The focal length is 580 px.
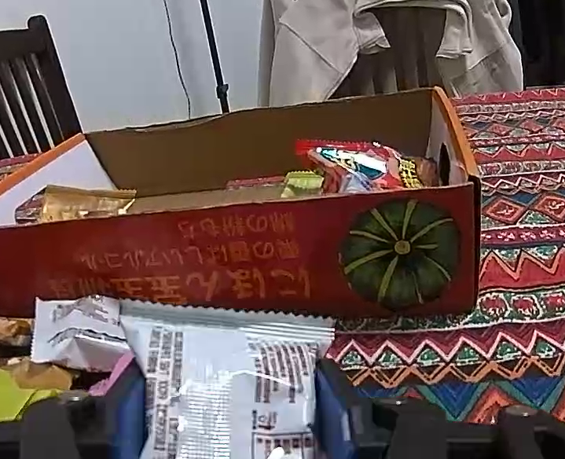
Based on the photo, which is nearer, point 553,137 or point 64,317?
point 64,317

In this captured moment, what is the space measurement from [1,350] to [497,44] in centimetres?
114.8

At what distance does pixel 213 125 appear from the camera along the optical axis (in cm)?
50.3

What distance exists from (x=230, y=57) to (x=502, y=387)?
5.983 ft

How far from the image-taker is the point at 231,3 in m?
1.854

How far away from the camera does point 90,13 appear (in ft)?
4.759

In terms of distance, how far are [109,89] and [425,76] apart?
2.782 feet

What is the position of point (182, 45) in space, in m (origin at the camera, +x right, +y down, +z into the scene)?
(-0.330, -0.621, 1.888)

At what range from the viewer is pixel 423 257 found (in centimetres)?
27.7

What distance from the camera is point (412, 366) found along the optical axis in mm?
257

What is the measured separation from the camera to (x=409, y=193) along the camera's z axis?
263 mm

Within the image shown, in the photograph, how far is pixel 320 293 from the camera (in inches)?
11.64

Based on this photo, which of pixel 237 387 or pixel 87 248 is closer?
pixel 237 387

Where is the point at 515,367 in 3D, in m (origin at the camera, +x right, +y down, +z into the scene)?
(0.104, 0.060, 0.240)

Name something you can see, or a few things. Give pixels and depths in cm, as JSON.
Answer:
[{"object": "wider silver-white packet", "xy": [225, 413], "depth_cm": 11.9}]

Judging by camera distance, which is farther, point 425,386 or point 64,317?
point 64,317

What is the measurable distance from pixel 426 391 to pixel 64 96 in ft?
4.063

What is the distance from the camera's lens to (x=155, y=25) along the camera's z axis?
1.795 metres
